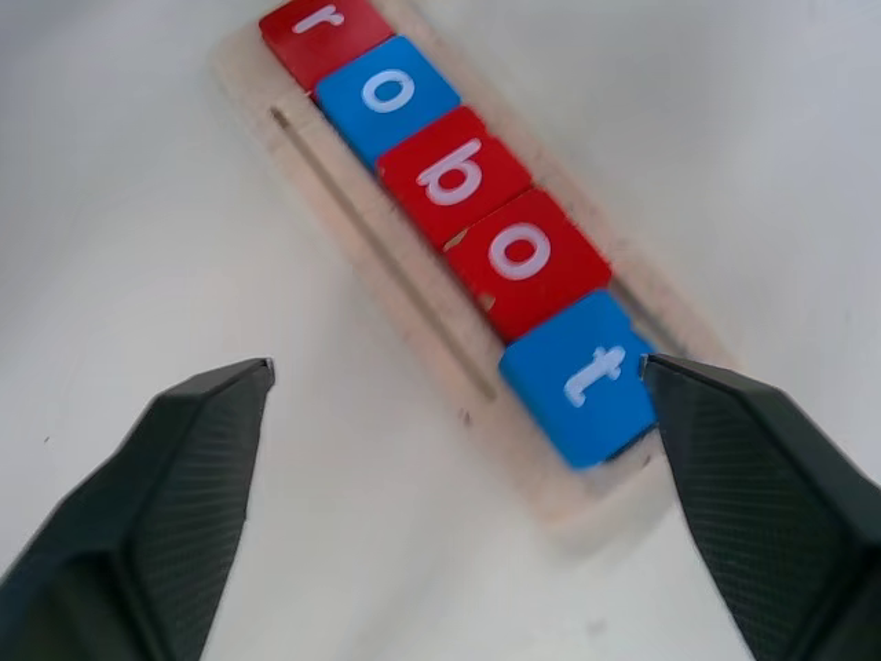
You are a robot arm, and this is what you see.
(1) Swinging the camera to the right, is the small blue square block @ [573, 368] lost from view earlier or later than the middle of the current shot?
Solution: later
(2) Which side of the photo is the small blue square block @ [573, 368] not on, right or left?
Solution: left
